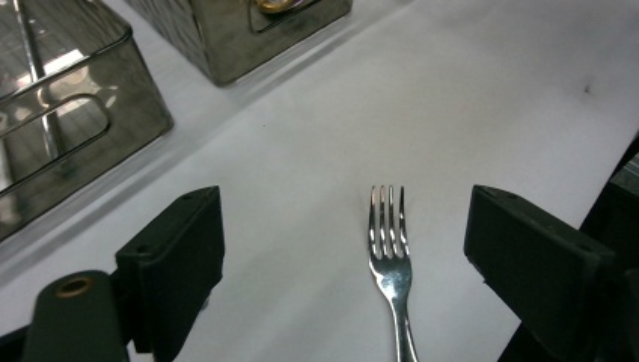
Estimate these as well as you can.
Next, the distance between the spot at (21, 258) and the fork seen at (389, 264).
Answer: 0.208 m
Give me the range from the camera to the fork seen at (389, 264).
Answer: 0.192 m
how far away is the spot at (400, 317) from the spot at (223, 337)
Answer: 0.094 m
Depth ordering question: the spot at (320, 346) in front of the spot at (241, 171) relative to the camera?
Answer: yep
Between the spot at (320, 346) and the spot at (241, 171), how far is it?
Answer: 0.116 m
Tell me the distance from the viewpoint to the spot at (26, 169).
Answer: 0.203 m
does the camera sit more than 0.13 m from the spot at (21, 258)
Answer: yep
